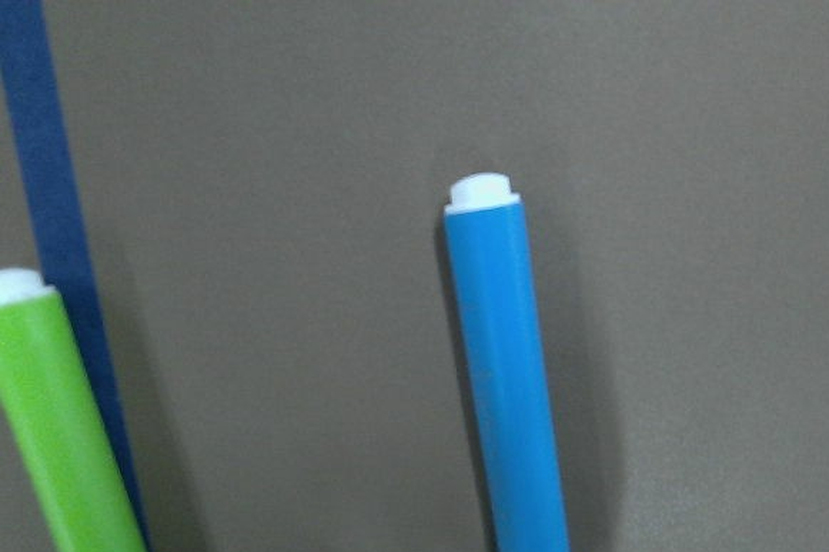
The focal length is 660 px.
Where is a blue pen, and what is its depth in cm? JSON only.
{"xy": [482, 214], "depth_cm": 12.5}
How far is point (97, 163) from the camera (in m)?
0.13
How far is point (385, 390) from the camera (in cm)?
14.5
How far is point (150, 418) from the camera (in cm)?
14.2
